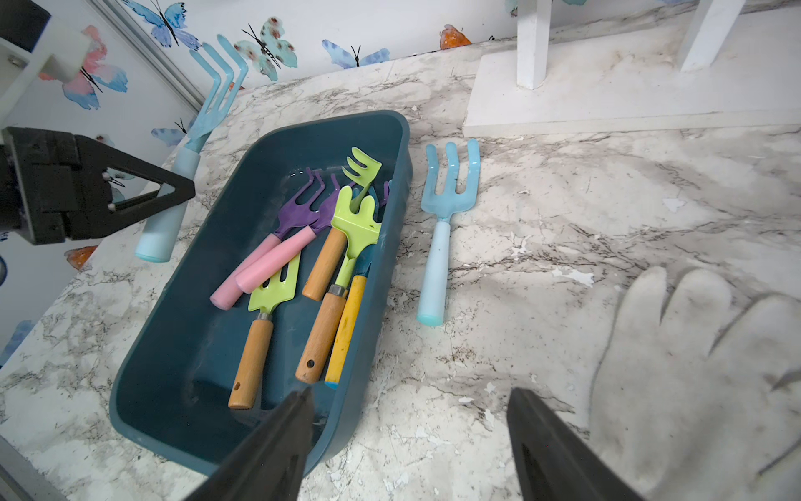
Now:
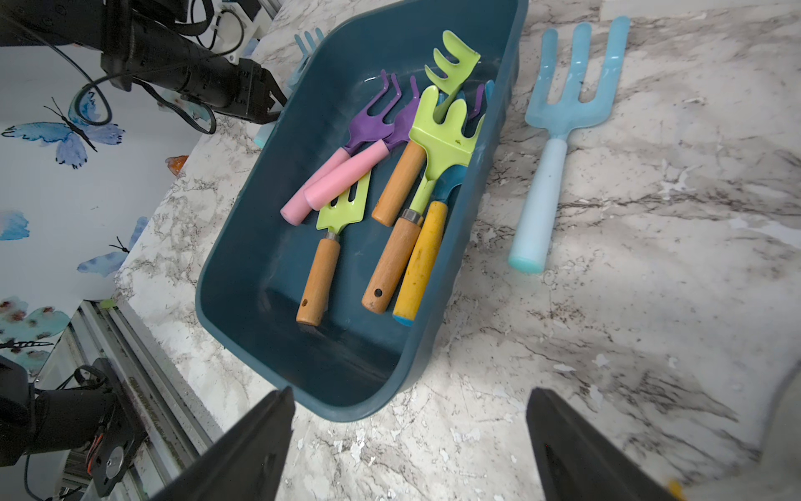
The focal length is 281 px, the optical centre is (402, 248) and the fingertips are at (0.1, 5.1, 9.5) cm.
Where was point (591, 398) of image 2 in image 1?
[487, 420]
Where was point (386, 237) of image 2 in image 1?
[315, 311]
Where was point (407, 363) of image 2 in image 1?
[334, 421]
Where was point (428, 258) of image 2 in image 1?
[352, 325]
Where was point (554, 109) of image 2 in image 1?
[440, 198]
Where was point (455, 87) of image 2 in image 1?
[367, 182]
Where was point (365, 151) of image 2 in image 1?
[294, 235]
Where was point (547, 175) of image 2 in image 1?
[437, 249]
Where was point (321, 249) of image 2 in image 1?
[254, 329]
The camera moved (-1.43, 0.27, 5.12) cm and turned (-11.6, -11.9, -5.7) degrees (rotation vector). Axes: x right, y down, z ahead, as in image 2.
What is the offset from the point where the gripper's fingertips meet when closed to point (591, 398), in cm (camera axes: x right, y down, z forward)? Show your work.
Same point in image 1: (487, 420)
Lens distortion: small
With the camera's turn undone = (487, 420) rotated by (11.6, 11.9, 5.7) degrees = (528, 369)
Parallax in x = 528 − 591 = -63 px
Pixels from centre = 528 − 402 = 126 px
Depth = (focal length × move right − pixels from centre × move ahead) / parallax = (281 × (-1.43) − 126 × 5.12) / (-63) = (-401.83 − 645.12) / (-63) = -1046.95 / (-63) = 16.6 cm
Right of the camera ≈ 11.2 cm
Down from the camera ≈ 8.3 cm
From the fingertips = (right, down, depth) − fingertips = (11.2, 8.3, 16.6) − (0.1, 5.1, 9.5) = (11.1, 3.2, 7.1) cm
Between the fingers? no
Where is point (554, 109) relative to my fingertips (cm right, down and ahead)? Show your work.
Same point in image 1: (440, 198)
Lens distortion: small
With the camera's turn undone = (440, 198) rotated by (11.6, 11.9, 5.7) degrees = (515, 139)
Parallax in x = 515 − 554 = -39 px
Pixels from centre = 515 − 402 = 113 px
Depth = (focal length × move right − pixels from centre × move ahead) / parallax = (281 × (-1.43) − 113 × 5.12) / (-39) = (-401.83 − 578.56) / (-39) = -980.39 / (-39) = 25.1 cm
Right of the camera ≈ 13.6 cm
Down from the camera ≈ -11.7 cm
From the fingertips = (right, down, depth) − fingertips = (13.6, -11.7, 25.1) − (0.1, 5.1, 9.5) = (13.5, -16.8, 15.6) cm
Between the fingers? no
